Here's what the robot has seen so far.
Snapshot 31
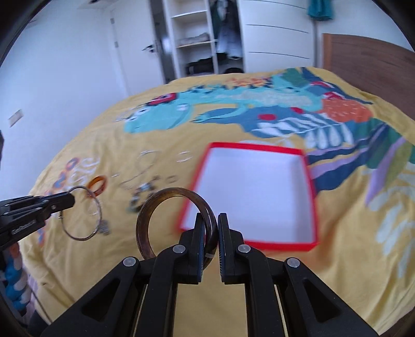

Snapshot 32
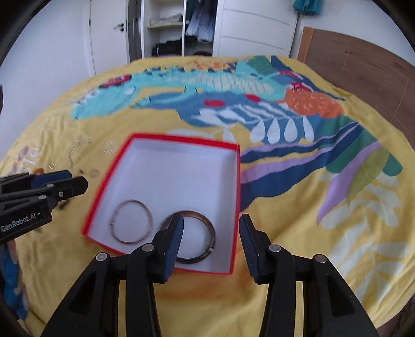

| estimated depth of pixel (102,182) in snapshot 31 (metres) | 0.36 |
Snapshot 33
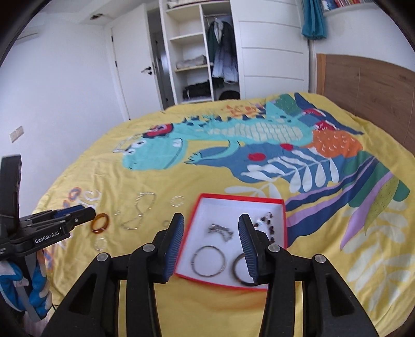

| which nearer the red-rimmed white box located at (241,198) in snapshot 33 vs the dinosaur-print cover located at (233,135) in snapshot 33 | red-rimmed white box |
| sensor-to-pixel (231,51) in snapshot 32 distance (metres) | 1.11 |
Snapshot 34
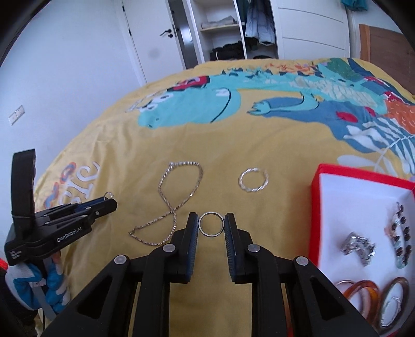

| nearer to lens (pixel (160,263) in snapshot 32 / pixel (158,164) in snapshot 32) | pixel (160,263) in snapshot 32 |
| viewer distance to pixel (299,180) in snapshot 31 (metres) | 0.28 |
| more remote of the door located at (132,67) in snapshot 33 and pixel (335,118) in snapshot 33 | door located at (132,67) in snapshot 33 |
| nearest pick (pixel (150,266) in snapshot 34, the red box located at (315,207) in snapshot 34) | pixel (150,266) in snapshot 34 |
